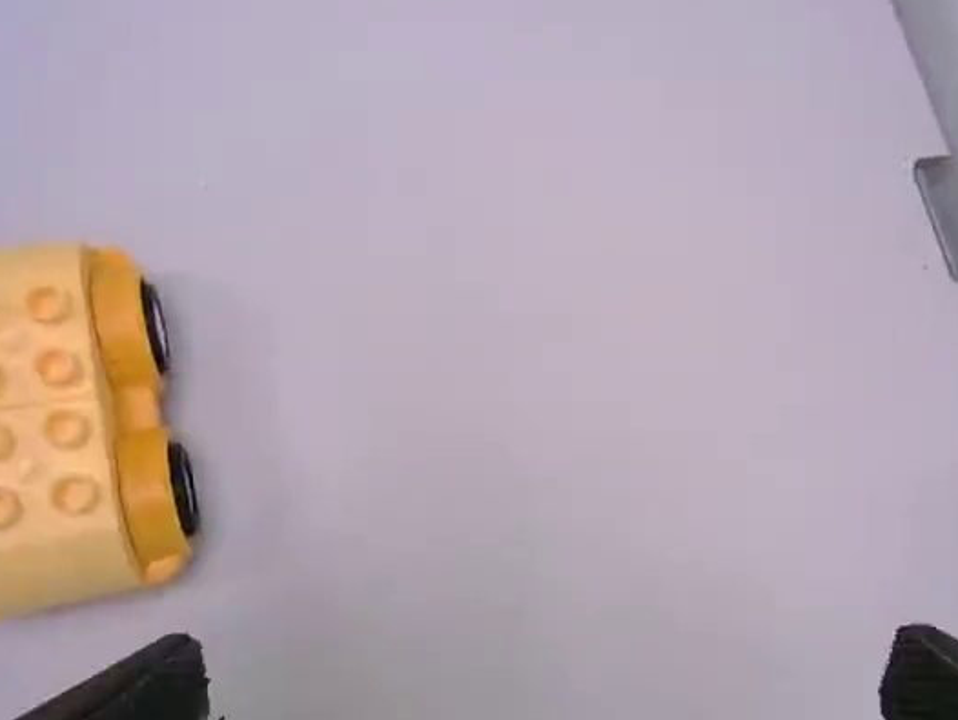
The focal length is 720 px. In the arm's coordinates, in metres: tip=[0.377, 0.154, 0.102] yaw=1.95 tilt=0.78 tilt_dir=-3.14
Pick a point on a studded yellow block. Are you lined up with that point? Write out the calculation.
Studded yellow block: at (71, 518)
Spot straight below the gripper: (396, 632)
Offset right in the image ≈ -0.083 m
Offset up in the image ≈ 0.028 m
Image right, in the arm's axes = (cos(yaw), sin(yaw)) = (cos(1.95), sin(1.95)) = (-0.370, 0.929)
Image up, in the arm's axes = (-sin(yaw), cos(yaw)) = (-0.929, -0.370)
Move = offset right · image right + offset up · image up = -0.083 · (-0.370, 0.929) + 0.028 · (-0.929, -0.370) = (0.005, -0.087) m
Goal = tip + move = (0.377, 0.154) + (0.005, -0.087) = (0.382, 0.067) m
Length of the move = √(0.005² + (-0.087)²) = 0.087 m
Lined up (within 0.02 m)? 0.087 ≥ 0.02, so no
